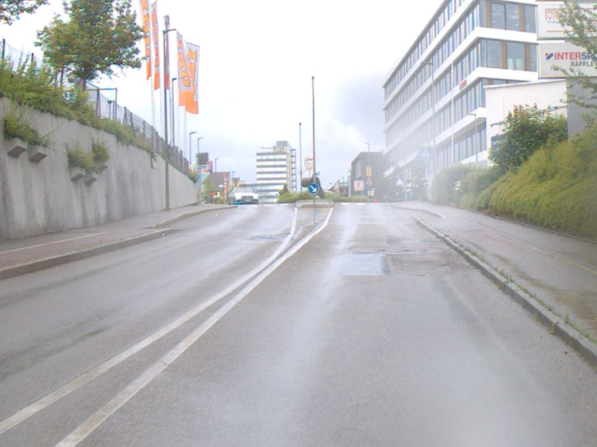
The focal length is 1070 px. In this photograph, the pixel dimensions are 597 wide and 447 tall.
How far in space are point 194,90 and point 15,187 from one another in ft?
149

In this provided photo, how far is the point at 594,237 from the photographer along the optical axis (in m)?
21.3

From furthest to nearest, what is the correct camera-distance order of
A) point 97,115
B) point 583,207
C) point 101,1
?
point 101,1 > point 97,115 > point 583,207

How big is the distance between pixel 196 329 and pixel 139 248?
1424cm

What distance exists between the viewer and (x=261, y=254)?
21978 millimetres

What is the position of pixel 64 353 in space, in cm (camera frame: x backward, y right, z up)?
(-1032, -217, -115)

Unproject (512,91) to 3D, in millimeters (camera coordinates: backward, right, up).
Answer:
(-53962, 10917, 6433)

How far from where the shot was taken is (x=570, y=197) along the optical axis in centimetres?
2537

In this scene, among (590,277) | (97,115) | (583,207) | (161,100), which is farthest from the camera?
(161,100)

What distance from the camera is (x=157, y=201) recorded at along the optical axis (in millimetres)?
47377

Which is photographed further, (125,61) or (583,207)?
(125,61)

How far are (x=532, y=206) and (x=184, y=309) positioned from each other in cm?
1945

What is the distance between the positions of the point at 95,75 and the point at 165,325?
3198 cm

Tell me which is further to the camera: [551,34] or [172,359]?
[551,34]

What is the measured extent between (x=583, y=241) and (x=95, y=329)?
11545 mm

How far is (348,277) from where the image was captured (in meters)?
16.5

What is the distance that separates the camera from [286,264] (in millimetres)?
19301

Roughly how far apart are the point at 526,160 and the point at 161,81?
2633 cm

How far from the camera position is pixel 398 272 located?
56.3 ft

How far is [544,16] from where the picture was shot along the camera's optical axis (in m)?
40.2

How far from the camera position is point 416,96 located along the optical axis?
63.7 m

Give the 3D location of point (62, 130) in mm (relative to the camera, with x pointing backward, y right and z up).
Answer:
(-28566, -6112, 2307)
